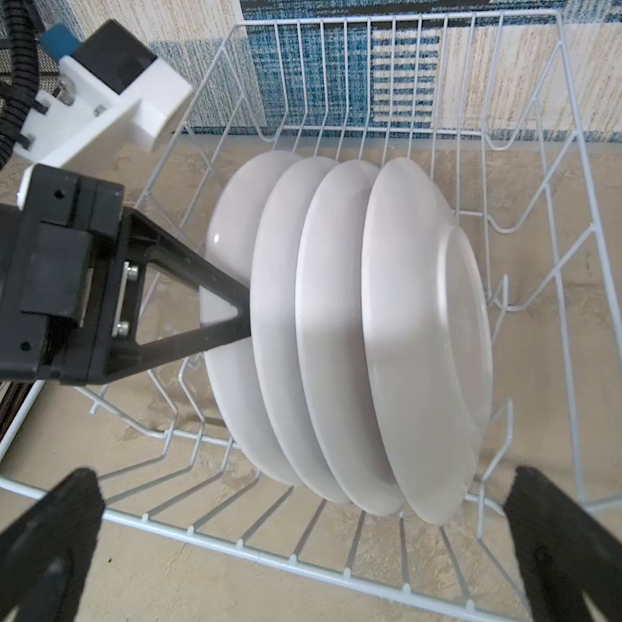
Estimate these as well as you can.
What's the approach-axis offset to the round white plate at (334,376) from the fingertips, in mm? Answer: 86 mm
Relative to where the hand is now, is the round white plate at (334,376) left or right? Answer: right
